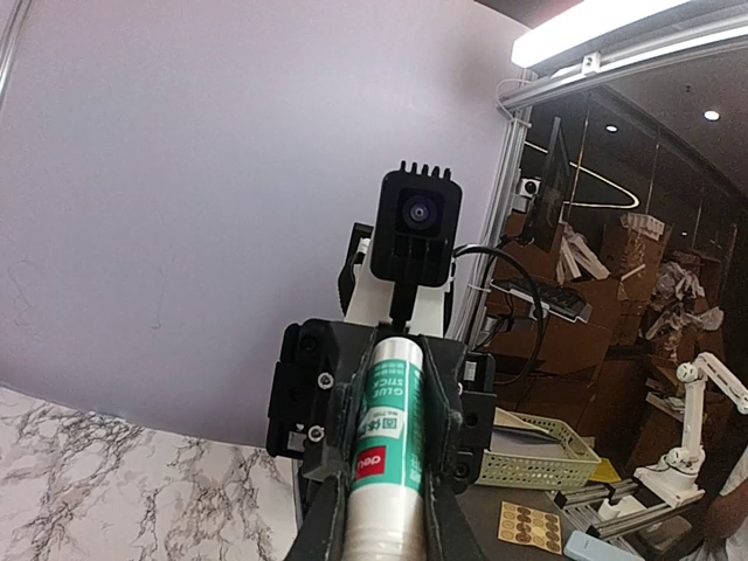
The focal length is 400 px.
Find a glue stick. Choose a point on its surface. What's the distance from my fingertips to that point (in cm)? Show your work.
Where the fingertips would meet: pixel (385, 493), depth ≈ 9.3 cm
Glue stick: pixel (386, 501), depth ≈ 7.7 cm
Forward = object depth - fingertip depth = 7.7 - 9.3 = -1.6 cm
Right of the fingertips ≈ 0.0 cm
Down from the fingertips ≈ -0.7 cm
Total distance = √(forward² + right² + down²) = √((-1.6)² + 0.0² + (-0.7)²) = 1.7 cm
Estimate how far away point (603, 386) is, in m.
2.450
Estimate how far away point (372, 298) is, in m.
0.255
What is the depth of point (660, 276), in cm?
254.4
